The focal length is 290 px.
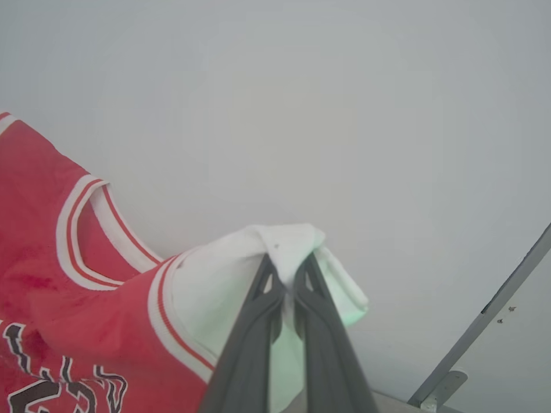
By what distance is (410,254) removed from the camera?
1.459 ft

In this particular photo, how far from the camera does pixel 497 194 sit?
0.385 meters

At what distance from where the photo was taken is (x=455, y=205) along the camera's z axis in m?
0.408

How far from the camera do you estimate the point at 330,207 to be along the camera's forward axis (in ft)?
1.410

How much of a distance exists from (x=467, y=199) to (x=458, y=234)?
58 millimetres

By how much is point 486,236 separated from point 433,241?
0.239ft

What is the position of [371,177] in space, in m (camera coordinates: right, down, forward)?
(0.135, -0.041, 0.403)

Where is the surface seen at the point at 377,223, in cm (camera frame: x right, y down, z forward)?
(15.3, 2.5, 42.9)

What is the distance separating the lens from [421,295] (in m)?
0.467

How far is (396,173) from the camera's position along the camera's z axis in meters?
0.398

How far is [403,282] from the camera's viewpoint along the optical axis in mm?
461

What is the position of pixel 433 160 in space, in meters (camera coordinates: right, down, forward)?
(0.214, -0.062, 0.383)

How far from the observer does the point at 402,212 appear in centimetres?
42.0

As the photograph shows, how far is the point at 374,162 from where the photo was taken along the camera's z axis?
39.4 cm

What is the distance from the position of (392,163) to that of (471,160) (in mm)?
101

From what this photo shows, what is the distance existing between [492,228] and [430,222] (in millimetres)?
84
